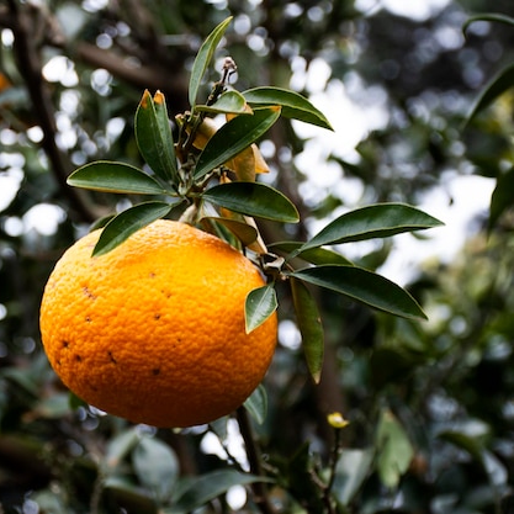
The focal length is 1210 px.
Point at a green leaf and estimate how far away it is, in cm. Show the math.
Pixel: (371, 224)
Opposite edges: (295, 250), (438, 220)
Apparent size = √((438 − 295)² + (250 − 220)²) = 146 px
Physical size ≈ 5.2 cm
Distance from the camera = focal length × physical size ÷ apparent size = 1210 × 5.2 ÷ 146 = 43.1 cm
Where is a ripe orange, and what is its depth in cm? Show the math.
Pixel: (155, 326)
Opposite edges: (42, 303), (274, 350)
Apparent size = √((274 − 42)² + (350 − 303)²) = 237 px
Physical size ≈ 8.2 cm
Distance from the camera = focal length × physical size ÷ apparent size = 1210 × 8.2 ÷ 237 = 41.9 cm
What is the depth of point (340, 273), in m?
0.427
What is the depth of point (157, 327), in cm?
41.5
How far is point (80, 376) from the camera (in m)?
0.431
